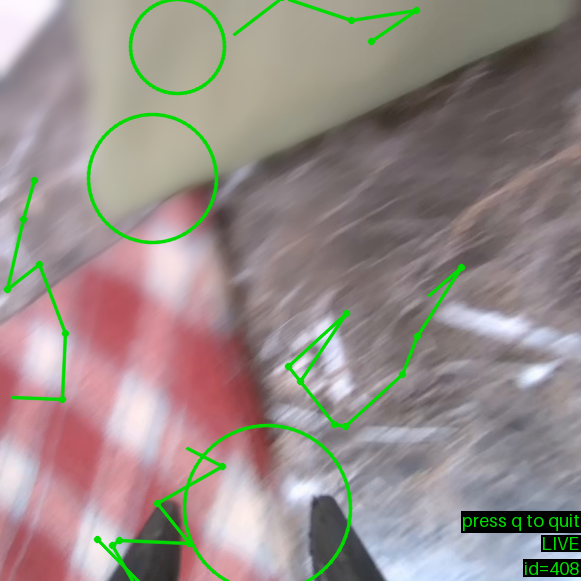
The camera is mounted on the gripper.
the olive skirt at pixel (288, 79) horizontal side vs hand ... Right
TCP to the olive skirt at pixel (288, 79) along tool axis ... 5.0 inches
